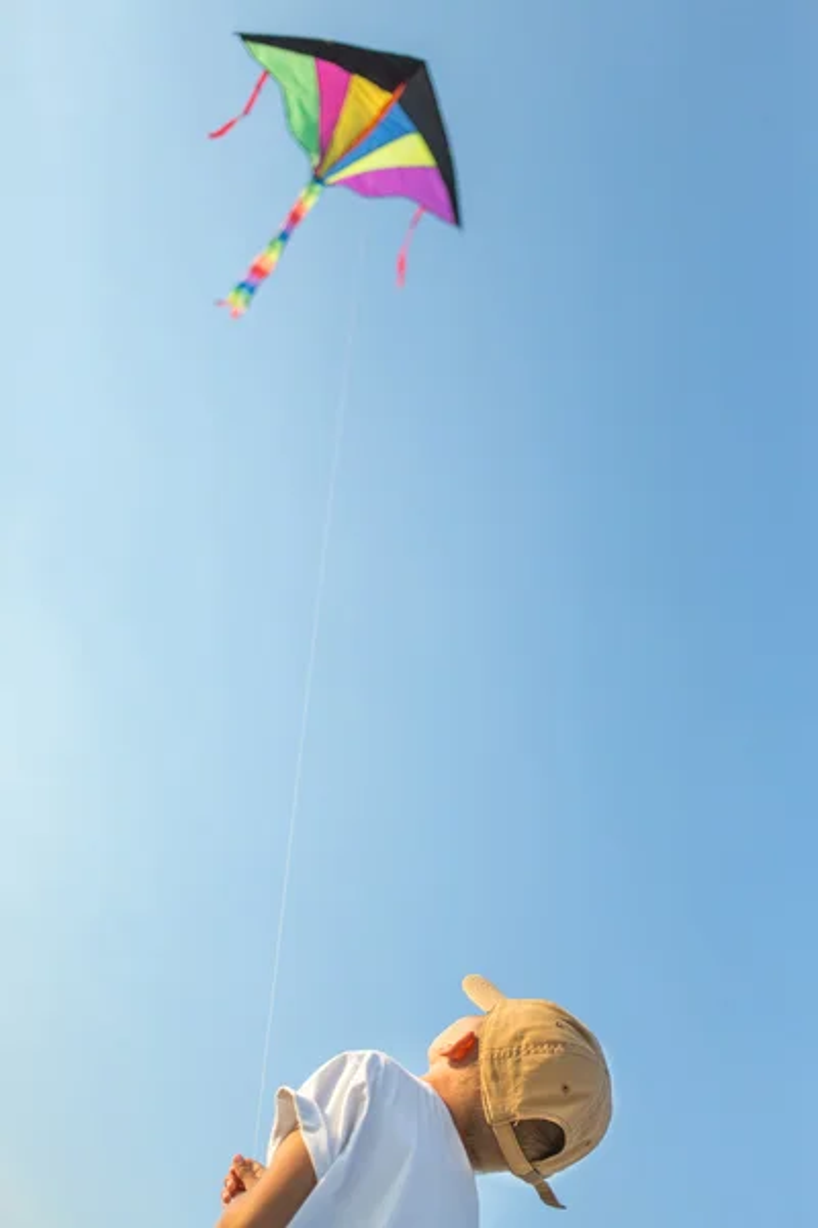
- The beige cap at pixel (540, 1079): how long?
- 25.3 centimeters
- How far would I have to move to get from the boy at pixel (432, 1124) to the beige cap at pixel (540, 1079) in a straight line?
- 12.0 centimeters
